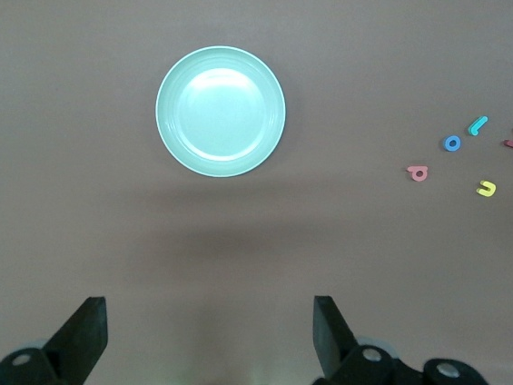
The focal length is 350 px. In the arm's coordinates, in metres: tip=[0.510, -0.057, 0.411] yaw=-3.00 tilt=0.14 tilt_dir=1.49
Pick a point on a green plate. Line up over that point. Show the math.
Green plate: at (219, 103)
Going straight down, the gripper lands at: (234, 153)
Offset right in the image ≈ -0.024 m
Offset up in the image ≈ 0.080 m
Image right, in the arm's axes = (cos(yaw), sin(yaw)) = (cos(-3.00), sin(-3.00)) = (-0.990, -0.141)
Image up, in the arm's axes = (-sin(yaw), cos(yaw)) = (0.141, -0.990)
Move = offset right · image right + offset up · image up = -0.024 · (-0.990, -0.141) + 0.080 · (0.141, -0.990) = (0.035, -0.076) m
Target = tip + move = (0.510, -0.057) + (0.035, -0.076) = (0.545, -0.133) m
Length of the move = √(0.035² + (-0.076)²) = 0.084 m
Already lined up (within 0.02 m)? 0.084 ≥ 0.02, so no
